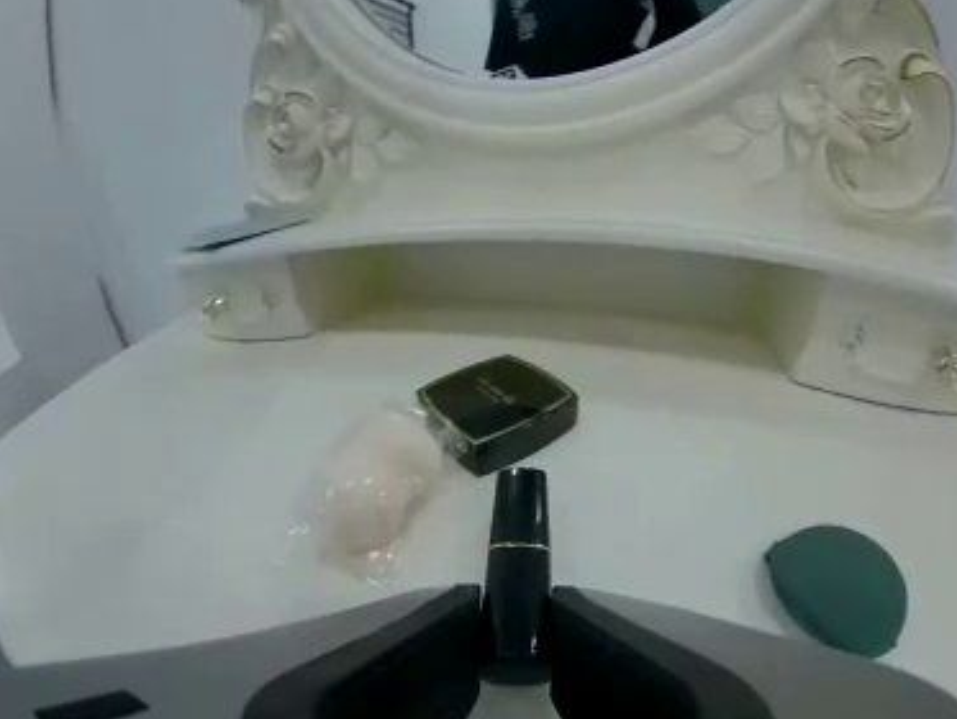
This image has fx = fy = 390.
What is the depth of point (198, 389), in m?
0.258
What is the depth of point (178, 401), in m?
0.243
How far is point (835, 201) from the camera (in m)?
0.239
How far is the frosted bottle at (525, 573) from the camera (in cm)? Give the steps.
Physical span ≈ 2.0 cm
Edge pixels: (486, 573), (550, 573)
Apparent span = 550 - 486 = 64 px
Distance = focal length * physical span / apparent span = 390 * 2.0 / 64 = 12.2 cm
